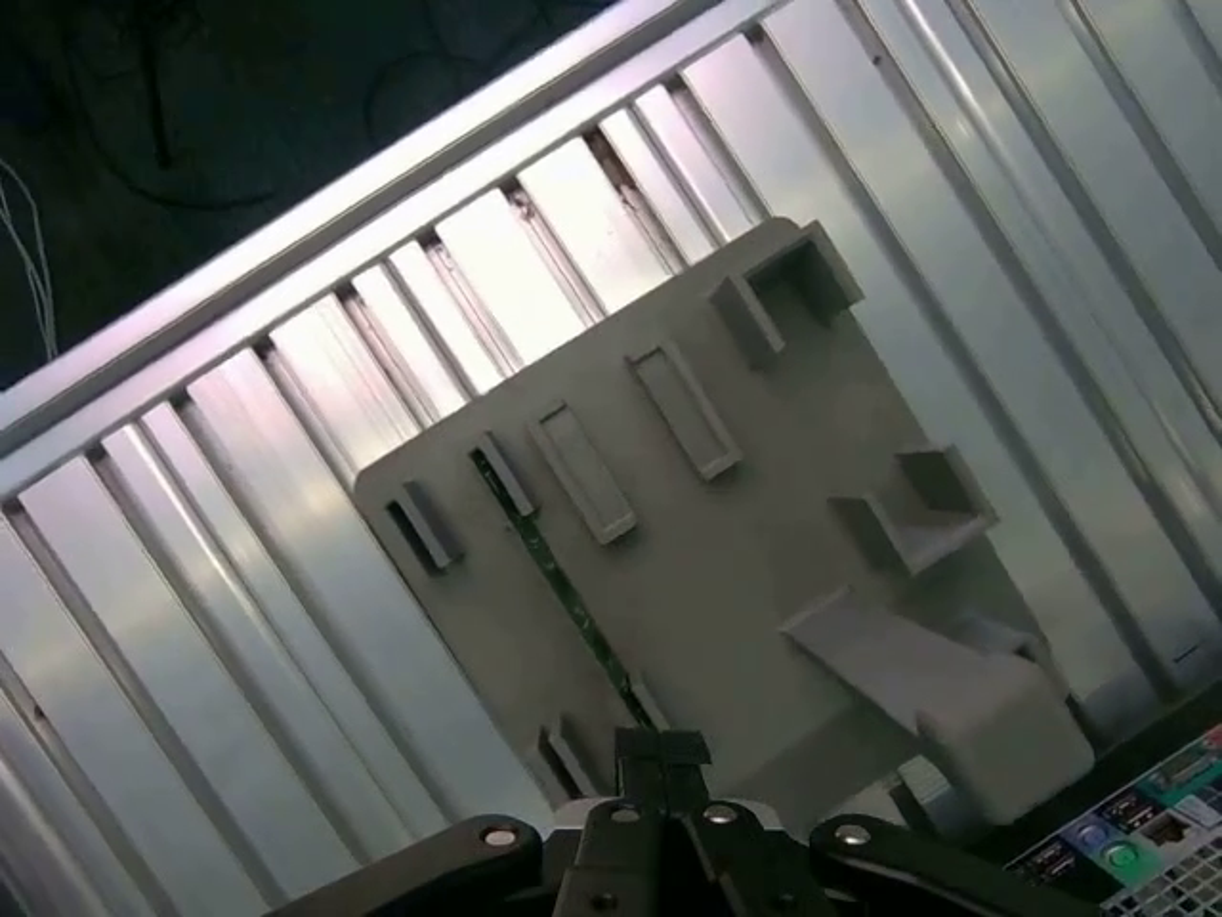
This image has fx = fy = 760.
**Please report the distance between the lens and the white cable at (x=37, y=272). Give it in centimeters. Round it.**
roughly 113 centimeters

